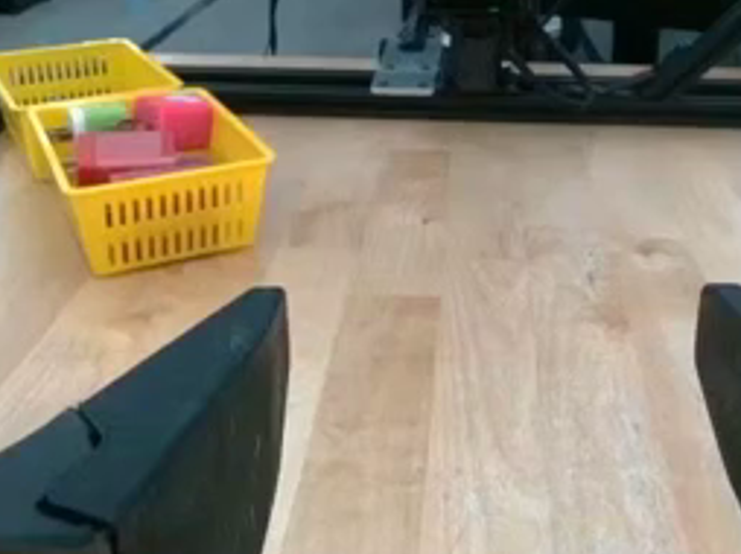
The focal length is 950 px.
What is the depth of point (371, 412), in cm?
39.8
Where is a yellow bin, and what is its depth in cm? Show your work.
Location: (156, 220)
Opposite edges: (59, 191), (268, 168)
Apparent span = √((268 − 59)² + (191 − 168)²) = 210 px
Physical span ≈ 10.7 cm
Depth = focal length × physical span / apparent span = 950 × 10.7 / 210 = 48.4 cm
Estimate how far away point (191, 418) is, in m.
0.073
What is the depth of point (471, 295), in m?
0.489
